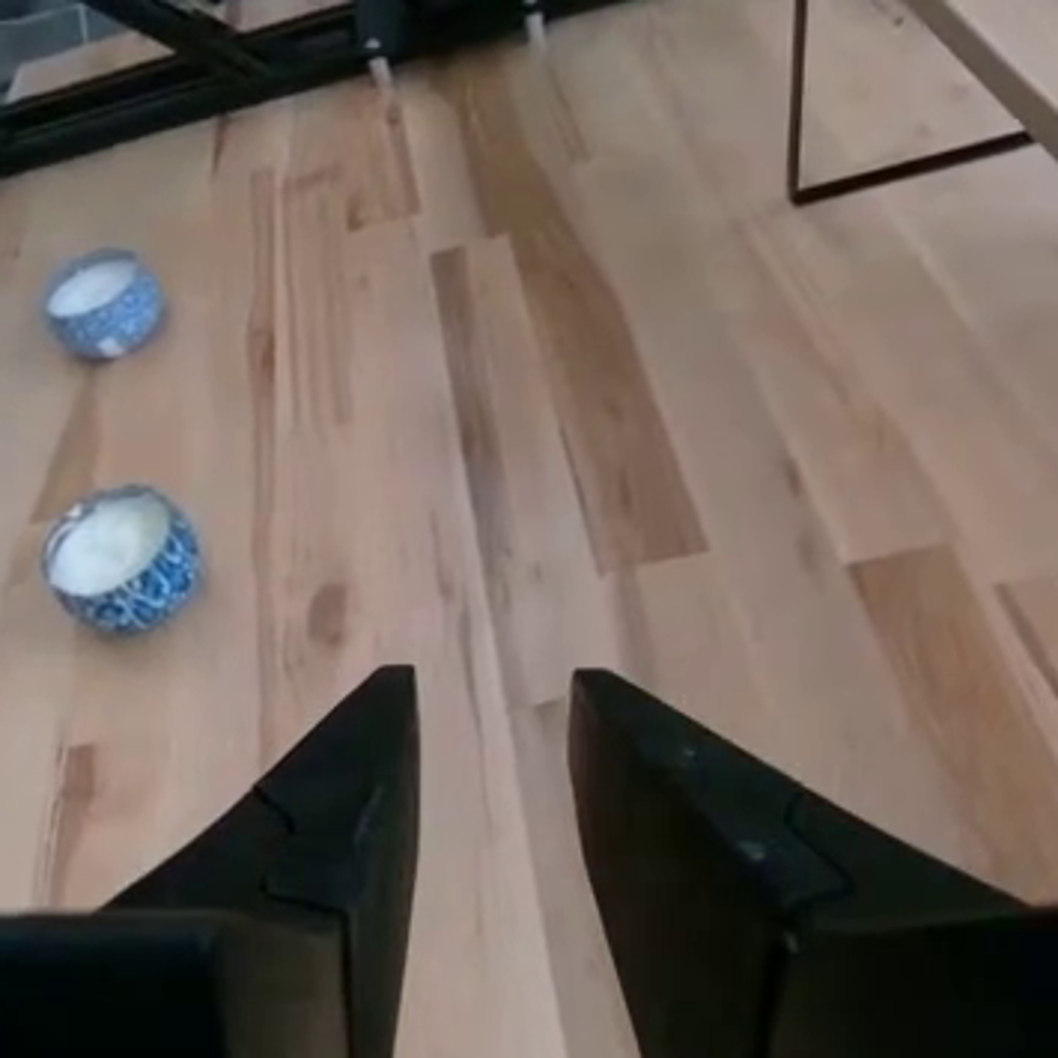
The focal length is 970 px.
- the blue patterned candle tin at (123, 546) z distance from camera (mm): 399
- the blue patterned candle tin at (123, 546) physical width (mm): 60
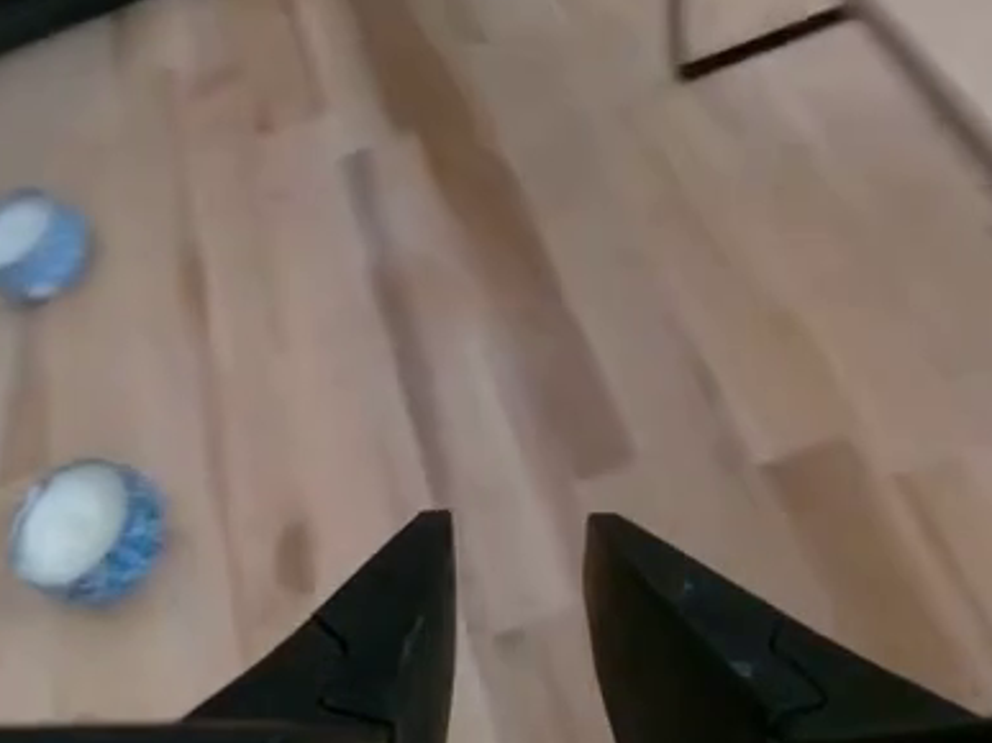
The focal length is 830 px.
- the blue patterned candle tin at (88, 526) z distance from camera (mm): 353
